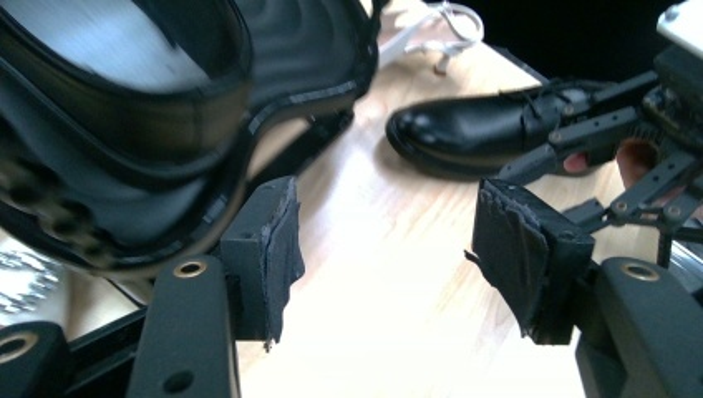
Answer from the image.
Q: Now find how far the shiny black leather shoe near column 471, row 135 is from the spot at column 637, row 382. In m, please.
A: ~0.327 metres
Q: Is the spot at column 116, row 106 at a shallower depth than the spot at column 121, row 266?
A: Yes.
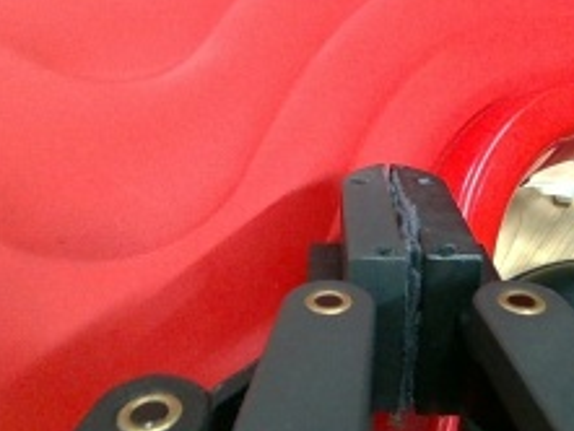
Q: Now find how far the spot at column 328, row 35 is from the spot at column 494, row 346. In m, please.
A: ~0.080 metres
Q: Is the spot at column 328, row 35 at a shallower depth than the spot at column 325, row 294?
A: No.
